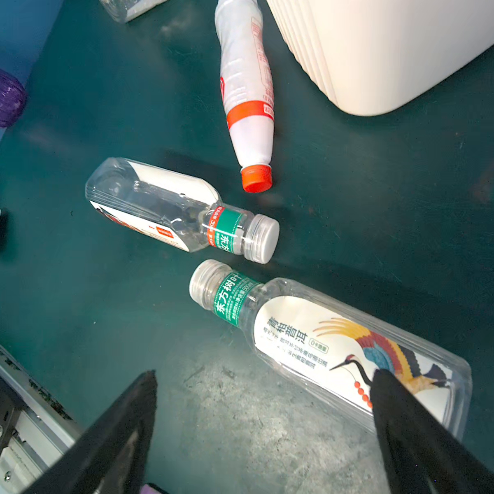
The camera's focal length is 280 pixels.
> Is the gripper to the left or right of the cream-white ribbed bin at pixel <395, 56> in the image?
left
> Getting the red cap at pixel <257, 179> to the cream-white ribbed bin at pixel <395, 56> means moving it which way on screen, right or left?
right
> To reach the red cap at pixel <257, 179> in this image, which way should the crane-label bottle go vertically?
up
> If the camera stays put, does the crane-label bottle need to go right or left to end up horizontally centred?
left
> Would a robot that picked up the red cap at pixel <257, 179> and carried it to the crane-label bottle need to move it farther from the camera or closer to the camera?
closer
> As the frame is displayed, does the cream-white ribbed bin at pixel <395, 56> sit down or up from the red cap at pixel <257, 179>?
up
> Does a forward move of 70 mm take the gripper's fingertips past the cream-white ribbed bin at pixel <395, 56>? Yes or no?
no
